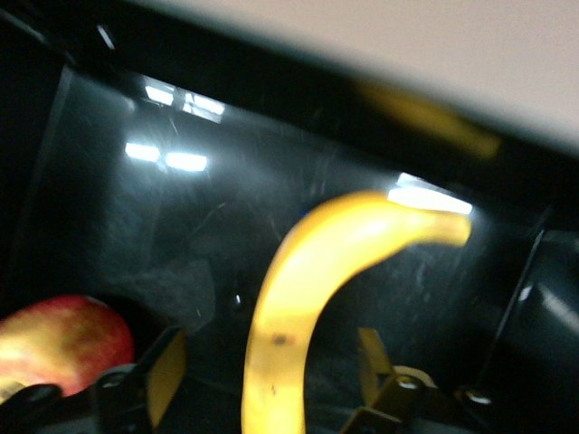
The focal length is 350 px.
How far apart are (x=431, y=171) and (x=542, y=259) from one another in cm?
8.1

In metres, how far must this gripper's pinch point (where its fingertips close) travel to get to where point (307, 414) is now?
0.08

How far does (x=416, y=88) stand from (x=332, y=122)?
0.06m

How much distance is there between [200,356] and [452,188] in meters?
0.18

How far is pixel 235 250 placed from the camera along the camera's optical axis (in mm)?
211

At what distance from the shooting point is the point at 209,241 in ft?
0.69

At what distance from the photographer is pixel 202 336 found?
0.705ft

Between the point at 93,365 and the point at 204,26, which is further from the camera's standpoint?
the point at 93,365

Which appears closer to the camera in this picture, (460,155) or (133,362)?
(460,155)

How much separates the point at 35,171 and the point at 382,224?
21.2cm

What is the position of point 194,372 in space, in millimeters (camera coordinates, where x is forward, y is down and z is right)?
(217, 94, -61)

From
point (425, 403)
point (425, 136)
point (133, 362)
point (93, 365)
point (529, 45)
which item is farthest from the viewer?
point (133, 362)

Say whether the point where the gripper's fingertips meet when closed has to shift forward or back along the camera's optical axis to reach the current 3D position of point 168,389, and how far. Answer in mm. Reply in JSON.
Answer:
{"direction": "back", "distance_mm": 29}

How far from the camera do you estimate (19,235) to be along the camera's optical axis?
22.0cm

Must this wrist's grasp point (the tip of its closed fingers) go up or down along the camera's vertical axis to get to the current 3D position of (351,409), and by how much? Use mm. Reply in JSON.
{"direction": "down", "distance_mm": 52}

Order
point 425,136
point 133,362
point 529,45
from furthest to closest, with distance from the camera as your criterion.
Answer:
point 133,362 > point 529,45 > point 425,136

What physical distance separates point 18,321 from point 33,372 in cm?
3.0

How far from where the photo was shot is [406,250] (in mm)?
205

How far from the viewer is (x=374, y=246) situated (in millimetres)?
159

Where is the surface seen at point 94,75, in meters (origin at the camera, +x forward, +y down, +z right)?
(0.212, -0.089, -0.121)

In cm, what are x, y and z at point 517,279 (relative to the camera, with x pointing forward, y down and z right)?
(20.3, 3.4, 13.1)

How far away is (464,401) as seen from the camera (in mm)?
100

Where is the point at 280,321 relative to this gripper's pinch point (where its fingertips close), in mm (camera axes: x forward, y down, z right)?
(-8, -17, 5)

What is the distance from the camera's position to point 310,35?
20.3 centimetres

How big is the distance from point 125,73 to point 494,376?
0.28 m

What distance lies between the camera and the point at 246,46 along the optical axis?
4.75 inches
